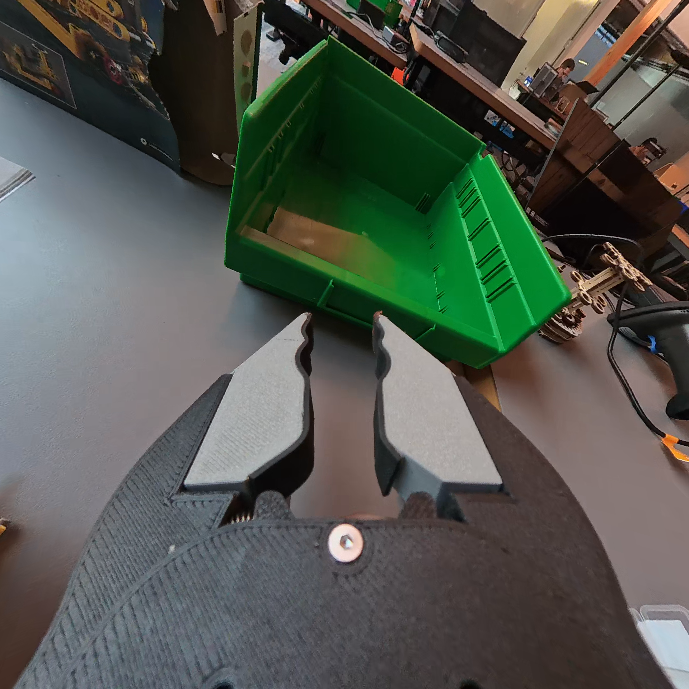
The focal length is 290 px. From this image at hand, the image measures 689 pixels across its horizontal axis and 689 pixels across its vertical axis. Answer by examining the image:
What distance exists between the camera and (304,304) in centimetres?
21.8

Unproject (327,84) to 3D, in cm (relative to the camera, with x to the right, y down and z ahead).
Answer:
(-1.8, -28.1, 31.3)

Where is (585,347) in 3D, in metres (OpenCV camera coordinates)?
(0.290, 0.004, 0.348)

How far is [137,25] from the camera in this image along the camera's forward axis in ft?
0.566

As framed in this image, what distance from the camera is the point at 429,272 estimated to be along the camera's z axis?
33.2cm

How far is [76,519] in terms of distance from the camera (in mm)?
111

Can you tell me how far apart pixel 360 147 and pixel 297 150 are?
4.61 inches

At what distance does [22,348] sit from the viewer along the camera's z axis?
0.434 feet

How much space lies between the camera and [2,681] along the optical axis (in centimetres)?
8.7

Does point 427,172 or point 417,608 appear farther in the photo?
point 427,172

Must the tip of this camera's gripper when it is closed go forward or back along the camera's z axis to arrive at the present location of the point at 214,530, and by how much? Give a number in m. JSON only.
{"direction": "back", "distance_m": 0.098}

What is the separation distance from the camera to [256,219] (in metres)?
0.197

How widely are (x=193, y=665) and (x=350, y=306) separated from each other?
169 millimetres

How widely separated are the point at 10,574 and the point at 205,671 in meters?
0.118

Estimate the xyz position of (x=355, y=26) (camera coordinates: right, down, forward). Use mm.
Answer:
(42, -1250, 1137)

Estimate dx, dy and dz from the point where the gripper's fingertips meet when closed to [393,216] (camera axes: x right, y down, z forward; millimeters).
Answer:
(63, -148, 215)

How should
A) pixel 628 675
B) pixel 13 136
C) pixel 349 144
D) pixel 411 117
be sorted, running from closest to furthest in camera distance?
1. pixel 628 675
2. pixel 13 136
3. pixel 411 117
4. pixel 349 144

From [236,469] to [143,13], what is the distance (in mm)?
260

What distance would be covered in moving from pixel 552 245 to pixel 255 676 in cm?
67.7

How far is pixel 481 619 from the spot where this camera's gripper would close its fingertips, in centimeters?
12.5

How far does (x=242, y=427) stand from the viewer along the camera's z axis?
0.248 ft

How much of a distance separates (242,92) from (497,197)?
241mm

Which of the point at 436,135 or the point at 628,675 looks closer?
the point at 628,675

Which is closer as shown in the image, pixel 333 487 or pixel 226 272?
pixel 333 487

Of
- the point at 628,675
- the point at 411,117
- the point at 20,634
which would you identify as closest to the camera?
the point at 628,675

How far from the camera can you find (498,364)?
24.9cm

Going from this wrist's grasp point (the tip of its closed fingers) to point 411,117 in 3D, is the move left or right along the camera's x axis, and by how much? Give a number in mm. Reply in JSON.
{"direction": "right", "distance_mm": 78}
